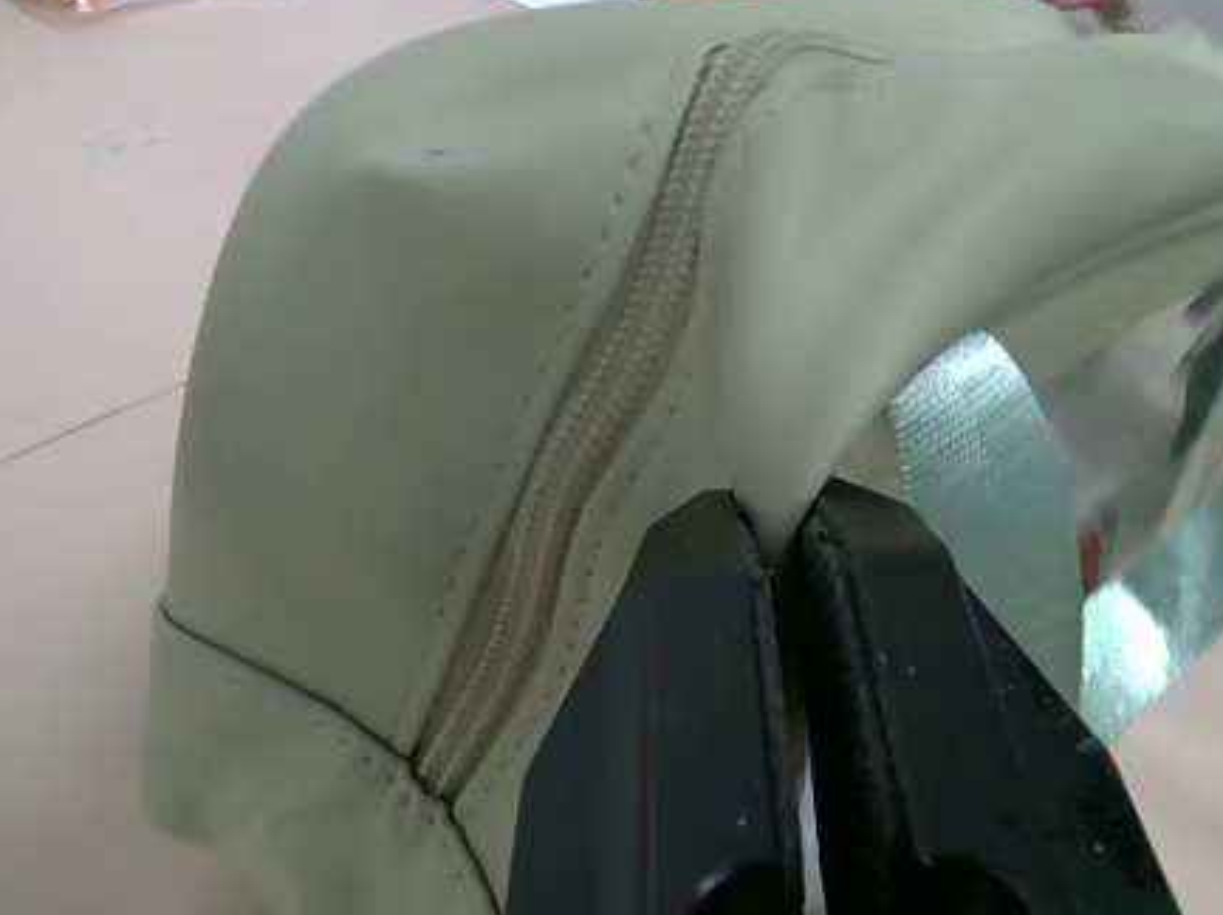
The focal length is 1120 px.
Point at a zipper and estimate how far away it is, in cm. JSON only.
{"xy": [634, 343], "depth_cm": 11.0}
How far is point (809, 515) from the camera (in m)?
0.09
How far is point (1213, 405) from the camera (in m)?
0.16
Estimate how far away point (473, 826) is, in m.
0.13
